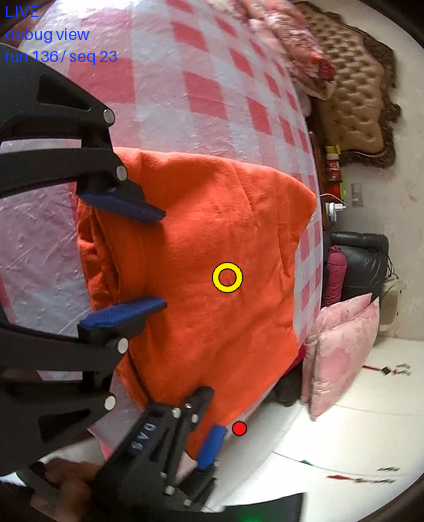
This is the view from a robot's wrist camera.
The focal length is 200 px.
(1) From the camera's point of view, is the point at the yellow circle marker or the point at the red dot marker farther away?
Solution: the point at the red dot marker
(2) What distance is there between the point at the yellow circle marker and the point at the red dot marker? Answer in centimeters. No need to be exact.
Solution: 101 cm
